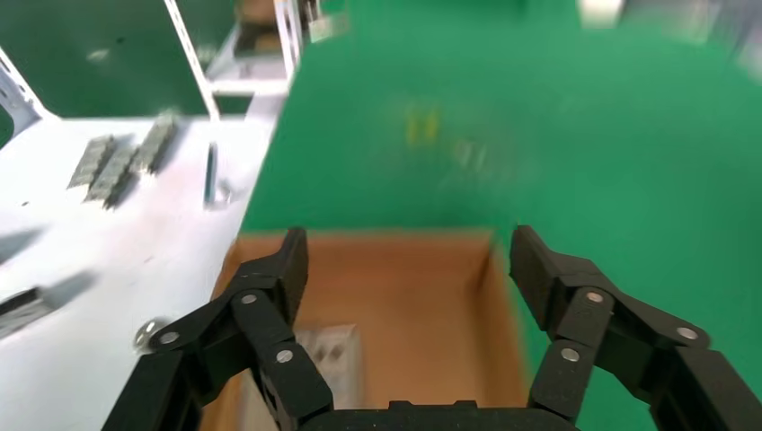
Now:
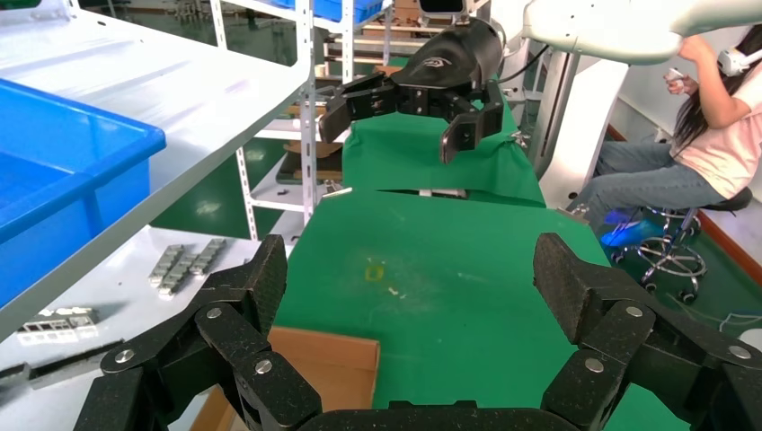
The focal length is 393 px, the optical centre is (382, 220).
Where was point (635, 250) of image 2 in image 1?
hidden
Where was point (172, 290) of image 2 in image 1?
[109, 201]
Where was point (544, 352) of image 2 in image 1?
[741, 213]
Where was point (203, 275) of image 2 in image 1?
[153, 177]
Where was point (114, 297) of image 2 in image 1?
[20, 224]
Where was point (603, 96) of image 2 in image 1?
out of view
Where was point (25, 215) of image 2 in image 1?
out of view
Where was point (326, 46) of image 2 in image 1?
out of view
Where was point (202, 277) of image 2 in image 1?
[152, 177]
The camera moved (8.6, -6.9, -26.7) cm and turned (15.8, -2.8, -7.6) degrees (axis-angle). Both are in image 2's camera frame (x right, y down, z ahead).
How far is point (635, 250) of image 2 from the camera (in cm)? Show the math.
Same point in image 1: hidden, so can't triangulate
Estimated depth ≈ 233.5 cm
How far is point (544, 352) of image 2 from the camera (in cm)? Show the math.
Same point in image 1: (741, 213)
Lens distortion: small
Corrected for the turn = (741, 213) rotated by (-15.8, 2.8, 7.6) degrees = (789, 381)
Shift in x = 789 - 544 = 245 px
Pixels from centre = 789 - 382 = 407 px
Depth = (focal length · move right - pixels from centre · move ahead) / shift = (393 · 8.6 - 407 · (-26.7)) / 245 = (3379.8 - (-10866.9)) / 245 = 14246.7 / 245 = 58.1 cm
